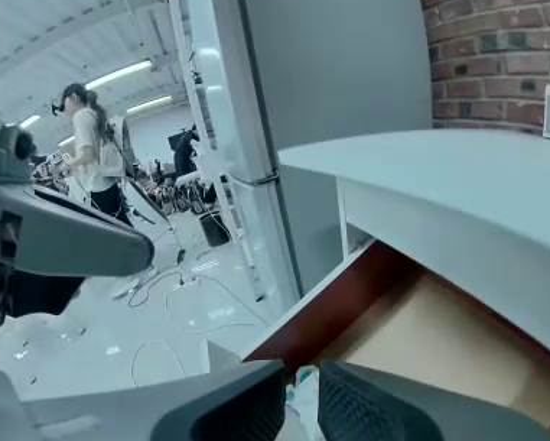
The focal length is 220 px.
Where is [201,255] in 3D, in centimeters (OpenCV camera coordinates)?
(-61.8, 27.8, 177.9)

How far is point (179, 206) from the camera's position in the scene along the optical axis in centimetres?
358.1

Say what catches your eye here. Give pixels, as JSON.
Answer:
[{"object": "person", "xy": [93, 156]}]

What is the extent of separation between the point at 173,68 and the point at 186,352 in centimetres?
553.8

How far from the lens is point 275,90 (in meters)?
0.376

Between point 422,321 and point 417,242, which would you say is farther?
point 422,321

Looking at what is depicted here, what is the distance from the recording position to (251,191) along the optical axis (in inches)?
16.12

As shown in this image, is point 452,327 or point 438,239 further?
point 452,327

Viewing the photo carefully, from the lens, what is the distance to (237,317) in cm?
100.7

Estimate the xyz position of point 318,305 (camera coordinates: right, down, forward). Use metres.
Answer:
(0.054, 0.108, 0.258)

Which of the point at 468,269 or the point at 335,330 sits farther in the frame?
the point at 335,330

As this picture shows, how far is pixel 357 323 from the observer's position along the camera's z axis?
0.282m

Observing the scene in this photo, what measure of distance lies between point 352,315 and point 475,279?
0.216 m

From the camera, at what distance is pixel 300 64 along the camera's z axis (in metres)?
0.374

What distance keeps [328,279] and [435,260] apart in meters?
0.146

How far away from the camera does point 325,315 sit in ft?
0.875

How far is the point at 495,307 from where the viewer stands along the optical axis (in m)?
0.082

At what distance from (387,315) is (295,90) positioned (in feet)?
1.363
